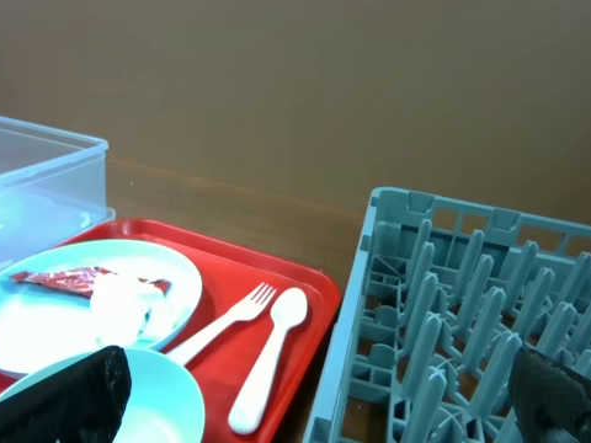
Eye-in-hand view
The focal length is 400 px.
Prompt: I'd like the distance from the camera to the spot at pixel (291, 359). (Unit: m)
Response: about 0.334 metres

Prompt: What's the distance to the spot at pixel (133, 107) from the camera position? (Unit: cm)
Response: about 69.0 centimetres

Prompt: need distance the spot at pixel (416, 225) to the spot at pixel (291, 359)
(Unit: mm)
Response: about 216 millimetres

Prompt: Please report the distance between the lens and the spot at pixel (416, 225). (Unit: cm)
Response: about 45.2 centimetres

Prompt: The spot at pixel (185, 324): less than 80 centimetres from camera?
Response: yes

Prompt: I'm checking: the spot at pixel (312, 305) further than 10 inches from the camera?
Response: yes

